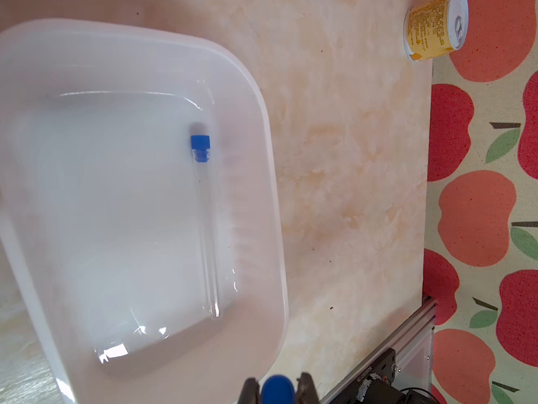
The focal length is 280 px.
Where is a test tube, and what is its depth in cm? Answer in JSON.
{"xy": [201, 147], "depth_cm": 23.2}
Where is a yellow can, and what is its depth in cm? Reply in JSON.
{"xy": [436, 22], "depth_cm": 39.2}
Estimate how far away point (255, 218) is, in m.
0.241
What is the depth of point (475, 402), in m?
0.652
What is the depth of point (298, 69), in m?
0.303
